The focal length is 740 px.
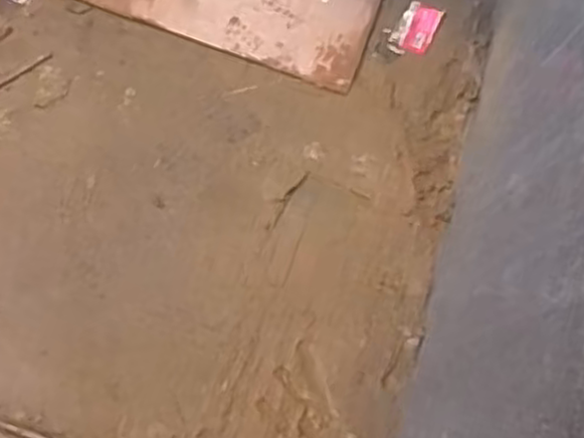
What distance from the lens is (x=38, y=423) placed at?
119.3 cm

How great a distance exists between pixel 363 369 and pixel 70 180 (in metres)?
0.607

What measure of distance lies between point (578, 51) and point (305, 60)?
21.66 inches

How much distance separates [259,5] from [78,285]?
67.3cm

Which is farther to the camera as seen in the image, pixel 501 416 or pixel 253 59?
pixel 253 59

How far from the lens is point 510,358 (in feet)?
3.138

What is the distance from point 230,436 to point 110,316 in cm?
27.7

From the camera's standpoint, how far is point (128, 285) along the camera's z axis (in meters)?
1.286

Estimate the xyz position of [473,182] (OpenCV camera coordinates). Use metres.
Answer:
(0.296, -0.066, 1.331)

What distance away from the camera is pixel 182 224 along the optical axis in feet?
4.387

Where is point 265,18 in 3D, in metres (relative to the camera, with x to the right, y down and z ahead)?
(-0.055, -0.406, 1.491)

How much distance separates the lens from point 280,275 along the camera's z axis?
1.339 meters

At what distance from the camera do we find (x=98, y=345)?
1250 millimetres

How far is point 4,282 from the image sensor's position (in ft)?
4.119

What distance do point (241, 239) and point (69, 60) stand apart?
0.496 metres

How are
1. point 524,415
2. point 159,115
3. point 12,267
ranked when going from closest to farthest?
1. point 524,415
2. point 12,267
3. point 159,115

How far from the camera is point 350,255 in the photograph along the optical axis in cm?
137.4

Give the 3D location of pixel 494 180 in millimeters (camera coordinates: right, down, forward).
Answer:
(304, -64, 1234)

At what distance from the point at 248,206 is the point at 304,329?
0.770ft

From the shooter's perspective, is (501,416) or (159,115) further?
(159,115)

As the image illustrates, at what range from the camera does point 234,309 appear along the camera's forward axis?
1299 millimetres

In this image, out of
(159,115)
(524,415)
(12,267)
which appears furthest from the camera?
(159,115)
